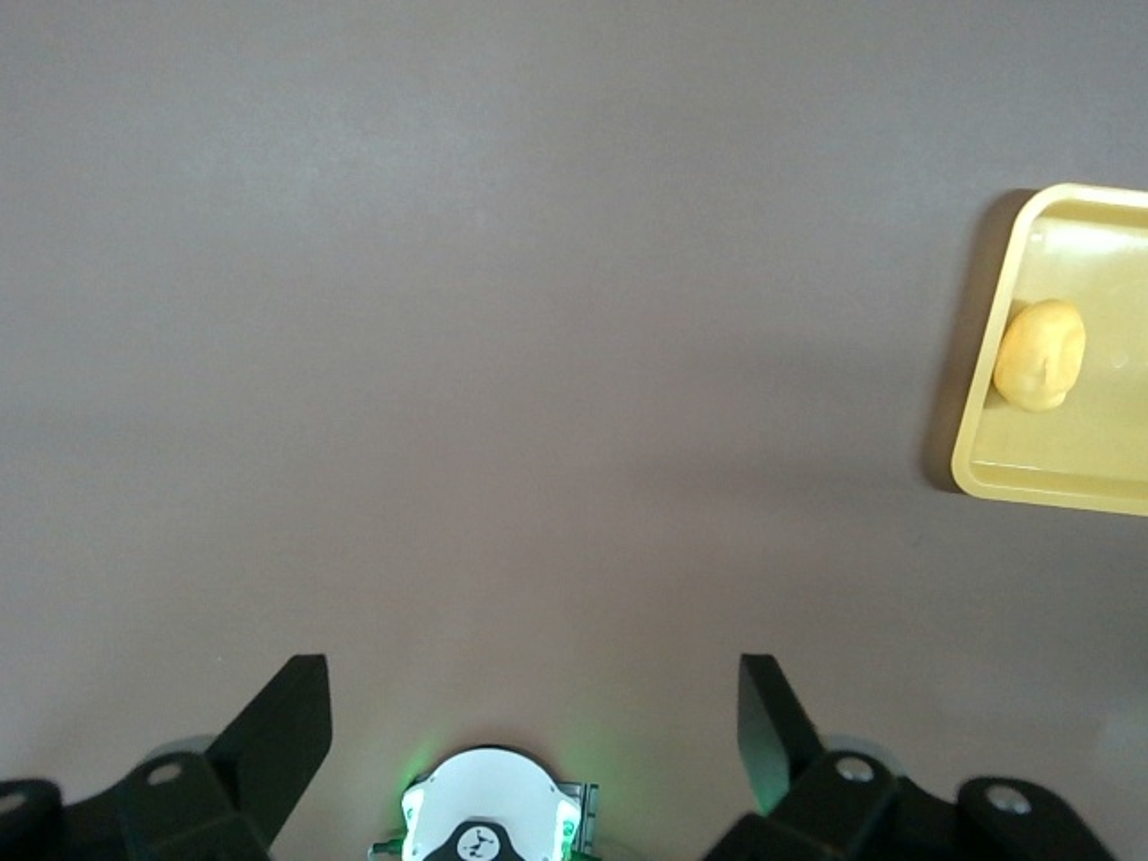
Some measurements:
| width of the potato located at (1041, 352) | 65 millimeters. |
